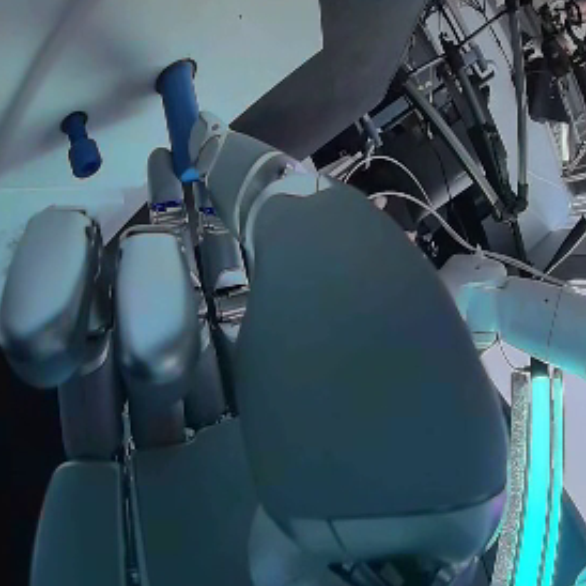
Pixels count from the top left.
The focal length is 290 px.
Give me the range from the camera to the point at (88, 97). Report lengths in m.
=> roughly 0.086 m
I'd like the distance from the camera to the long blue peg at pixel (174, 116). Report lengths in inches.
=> roughly 4.2 in
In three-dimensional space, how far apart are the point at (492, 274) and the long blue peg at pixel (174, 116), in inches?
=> roughly 17.6 in
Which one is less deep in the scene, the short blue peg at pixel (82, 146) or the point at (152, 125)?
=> the short blue peg at pixel (82, 146)
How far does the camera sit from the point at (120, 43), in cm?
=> roughly 7.6 cm
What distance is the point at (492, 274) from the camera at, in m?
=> roughly 0.377 m
